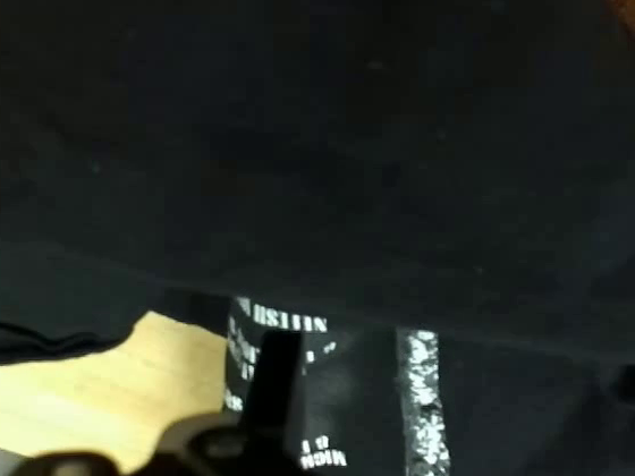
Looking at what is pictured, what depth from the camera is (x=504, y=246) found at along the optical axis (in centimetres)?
18.6

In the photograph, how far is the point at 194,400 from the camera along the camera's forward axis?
14.48 inches

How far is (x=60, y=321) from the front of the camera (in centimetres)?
29.6

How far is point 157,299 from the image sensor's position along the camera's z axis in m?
0.290

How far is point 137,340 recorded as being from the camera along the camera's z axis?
33.4 centimetres

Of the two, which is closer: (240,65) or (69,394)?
(240,65)

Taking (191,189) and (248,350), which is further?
(248,350)

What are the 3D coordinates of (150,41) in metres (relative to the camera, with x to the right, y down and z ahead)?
(-0.032, -0.037, 0.164)

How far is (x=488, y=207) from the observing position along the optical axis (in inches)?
7.08

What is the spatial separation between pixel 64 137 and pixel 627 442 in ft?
0.700

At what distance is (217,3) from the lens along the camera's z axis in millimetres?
159

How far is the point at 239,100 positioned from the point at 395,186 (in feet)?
0.120

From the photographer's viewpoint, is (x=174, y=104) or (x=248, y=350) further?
(x=248, y=350)

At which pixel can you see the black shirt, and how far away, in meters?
(348,119), 0.168 meters

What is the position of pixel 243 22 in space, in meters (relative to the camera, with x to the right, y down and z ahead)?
(-0.014, -0.041, 0.160)

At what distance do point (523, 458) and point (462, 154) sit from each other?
15.1 centimetres

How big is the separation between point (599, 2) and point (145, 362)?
24.5 cm

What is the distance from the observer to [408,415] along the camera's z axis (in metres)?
0.272
